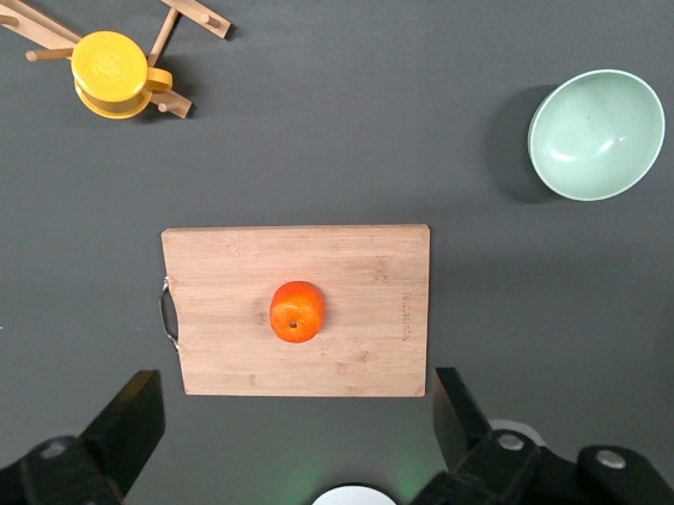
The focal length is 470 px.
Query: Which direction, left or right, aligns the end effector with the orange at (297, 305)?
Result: left
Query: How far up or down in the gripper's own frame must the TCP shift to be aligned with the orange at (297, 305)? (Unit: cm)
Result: down by 6.5 cm
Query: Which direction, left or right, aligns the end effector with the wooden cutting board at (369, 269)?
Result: right
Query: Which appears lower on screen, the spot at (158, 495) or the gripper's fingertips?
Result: the spot at (158, 495)
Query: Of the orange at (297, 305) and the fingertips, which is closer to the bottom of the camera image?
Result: the fingertips
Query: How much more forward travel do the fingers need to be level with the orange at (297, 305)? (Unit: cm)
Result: roughly 36.8 cm
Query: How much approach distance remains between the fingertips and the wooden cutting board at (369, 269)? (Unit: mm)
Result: roughly 408 mm
